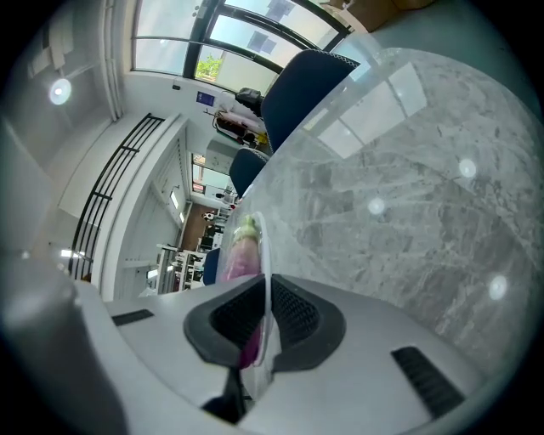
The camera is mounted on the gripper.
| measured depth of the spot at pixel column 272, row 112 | 0.399 m |
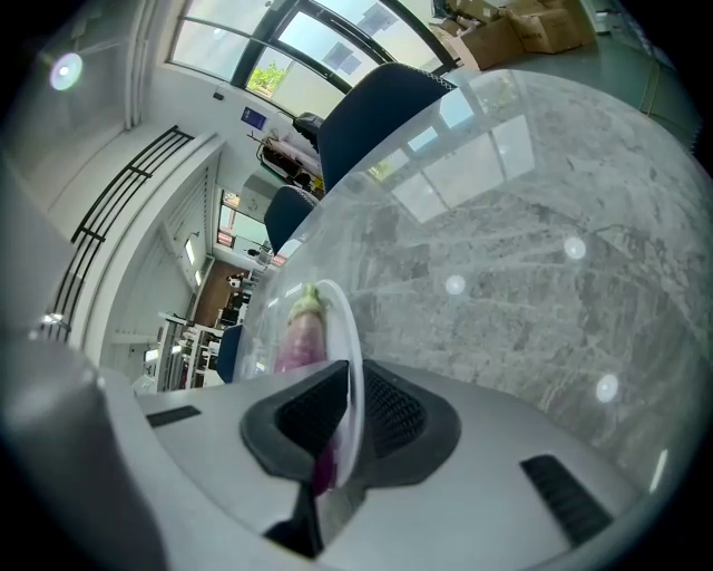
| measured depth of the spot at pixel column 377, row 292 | 0.135 m |
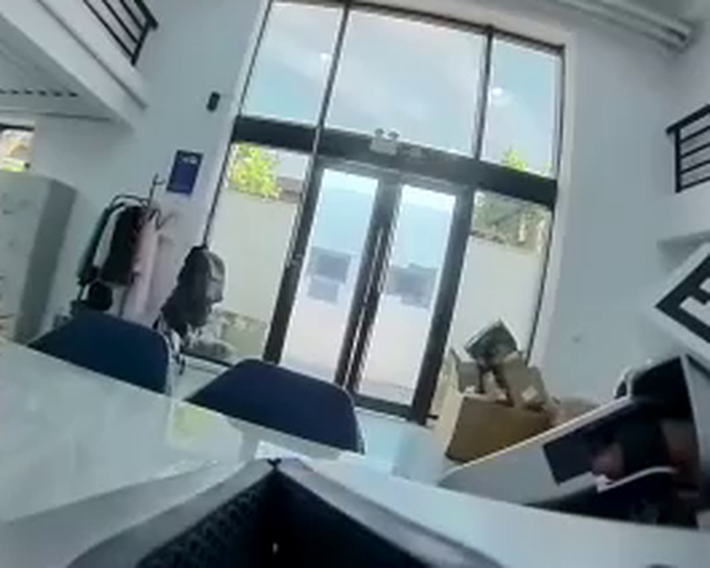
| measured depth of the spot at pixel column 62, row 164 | 3.684 m |
